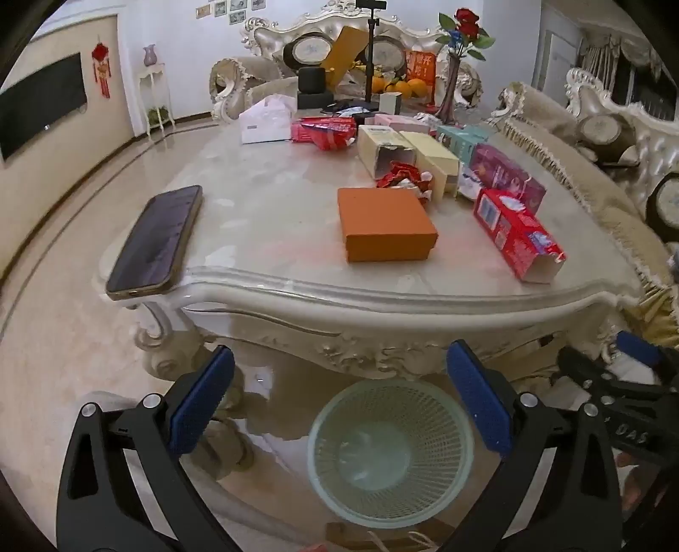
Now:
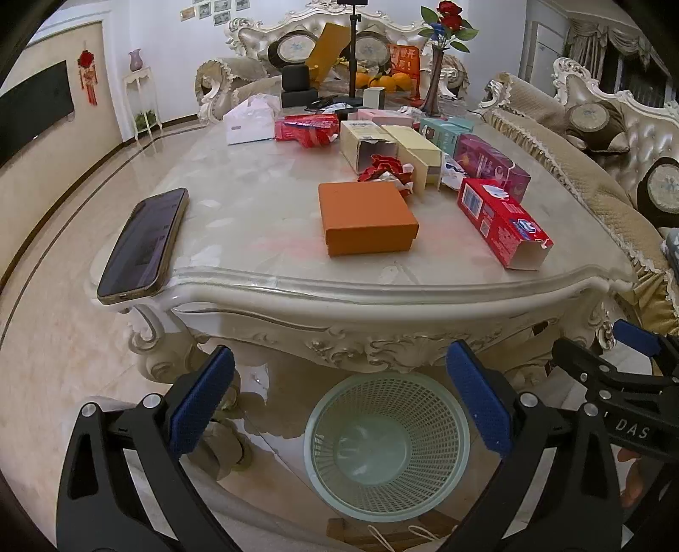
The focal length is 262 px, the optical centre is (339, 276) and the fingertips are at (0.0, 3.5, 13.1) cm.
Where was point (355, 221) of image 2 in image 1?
[374, 227]
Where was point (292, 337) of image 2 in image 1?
[302, 341]
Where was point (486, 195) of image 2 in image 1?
[503, 206]
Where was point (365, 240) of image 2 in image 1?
[384, 247]
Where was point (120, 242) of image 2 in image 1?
[131, 238]
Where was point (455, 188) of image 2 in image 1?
[472, 198]
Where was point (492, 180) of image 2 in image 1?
[508, 191]
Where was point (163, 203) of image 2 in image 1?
[175, 200]
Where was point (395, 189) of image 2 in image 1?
[414, 196]
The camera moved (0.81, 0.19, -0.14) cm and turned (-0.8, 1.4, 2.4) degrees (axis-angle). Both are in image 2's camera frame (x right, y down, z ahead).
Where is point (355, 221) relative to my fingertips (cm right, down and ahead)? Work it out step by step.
In image 1: (374, 227)
Lens distortion: too large to triangulate
Depth ≈ 19.4 cm
Right of the camera = (x − centre x) × depth / focal length = (355 − 339) × 19.4 / 262 = 1.2 cm
Down from the camera = (y − centre y) × depth / focal length = (221 − 276) × 19.4 / 262 = -4.1 cm
Offset = (right, down, depth) − fingertips = (1.2, -4.1, 19.4) − (0.0, 3.5, 13.1) = (1.2, -7.6, 6.3) cm
Would closing now pinch that exact spot? no
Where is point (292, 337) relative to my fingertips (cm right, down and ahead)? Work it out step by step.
In image 1: (302, 341)
Lens distortion: small
Without the rotation = (302, 341) rotated by (0.8, -1.4, -2.4) degrees = (298, 339)
Shift in x = 298 − 292 = 6 px, too small to triangulate
Depth ≈ 29.3 cm
Right of the camera ≈ -5.5 cm
Down from the camera ≈ 7.0 cm
Offset = (right, down, depth) − fingertips = (-5.5, 7.0, 29.3) − (0.0, 3.5, 13.1) = (-5.5, 3.5, 16.2) cm
Would closing now pinch that exact spot? no
